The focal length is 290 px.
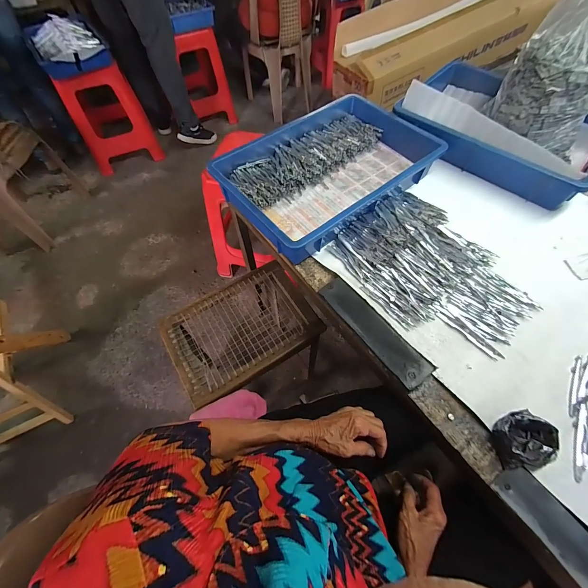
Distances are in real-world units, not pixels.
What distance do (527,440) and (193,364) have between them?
60.2 cm

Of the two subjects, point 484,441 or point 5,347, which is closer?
point 484,441

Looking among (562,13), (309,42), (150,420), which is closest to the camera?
(562,13)

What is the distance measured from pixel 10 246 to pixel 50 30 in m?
1.12

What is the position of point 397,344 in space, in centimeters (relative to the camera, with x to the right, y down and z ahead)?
(16.6, 8.0, 46.5)

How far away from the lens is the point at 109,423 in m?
1.07

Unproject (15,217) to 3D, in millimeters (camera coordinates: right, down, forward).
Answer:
(-1305, -360, 1362)

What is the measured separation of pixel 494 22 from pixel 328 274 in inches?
66.57

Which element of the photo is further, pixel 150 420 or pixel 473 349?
pixel 150 420

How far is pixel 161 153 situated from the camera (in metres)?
1.88

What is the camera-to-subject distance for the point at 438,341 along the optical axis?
0.48 metres

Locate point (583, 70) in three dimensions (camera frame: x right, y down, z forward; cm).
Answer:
(56.3, -43.4, 56.3)

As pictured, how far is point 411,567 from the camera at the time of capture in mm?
374

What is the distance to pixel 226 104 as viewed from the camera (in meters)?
2.01

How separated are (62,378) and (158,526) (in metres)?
1.44

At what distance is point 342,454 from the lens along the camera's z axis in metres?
0.41

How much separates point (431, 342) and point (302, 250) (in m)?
0.27

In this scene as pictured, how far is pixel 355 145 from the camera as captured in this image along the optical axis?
0.69 metres

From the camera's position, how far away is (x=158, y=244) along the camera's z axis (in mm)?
1493

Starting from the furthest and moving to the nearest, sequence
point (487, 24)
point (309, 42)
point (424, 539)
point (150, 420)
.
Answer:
1. point (309, 42)
2. point (487, 24)
3. point (150, 420)
4. point (424, 539)

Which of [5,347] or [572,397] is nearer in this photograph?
[572,397]

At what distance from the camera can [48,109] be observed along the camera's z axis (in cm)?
171.7

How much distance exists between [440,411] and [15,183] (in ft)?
8.21
